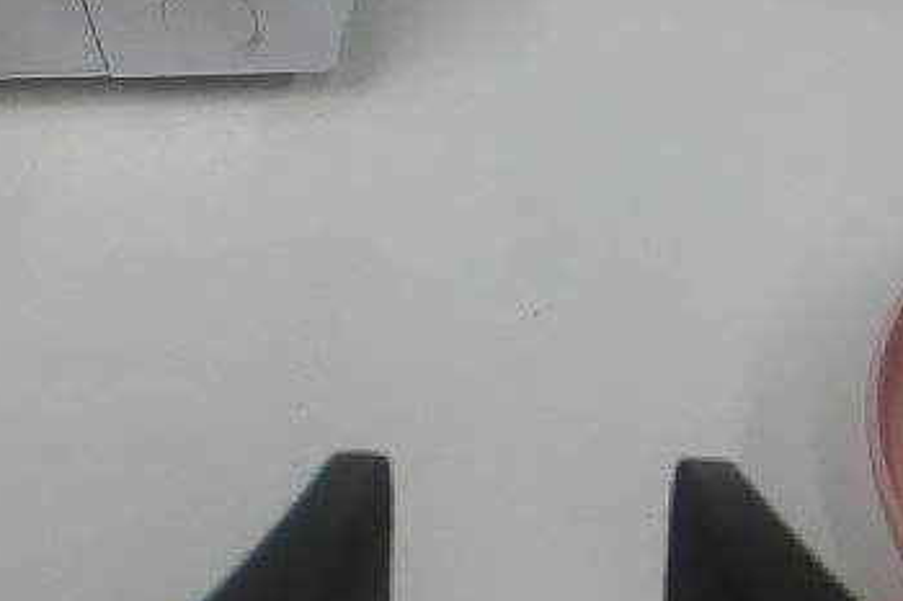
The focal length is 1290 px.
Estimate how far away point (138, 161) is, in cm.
46.0
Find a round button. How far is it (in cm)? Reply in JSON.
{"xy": [212, 19], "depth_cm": 44.2}
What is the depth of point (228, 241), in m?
0.433
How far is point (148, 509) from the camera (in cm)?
36.2
